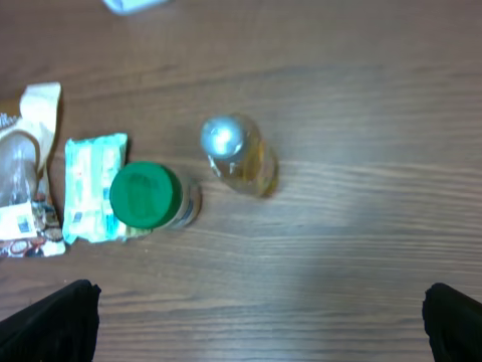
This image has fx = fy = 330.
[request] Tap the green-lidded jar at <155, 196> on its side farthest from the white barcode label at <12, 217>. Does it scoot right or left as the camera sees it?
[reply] Left.
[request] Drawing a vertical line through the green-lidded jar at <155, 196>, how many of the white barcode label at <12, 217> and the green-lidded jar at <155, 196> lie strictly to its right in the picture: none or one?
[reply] None.
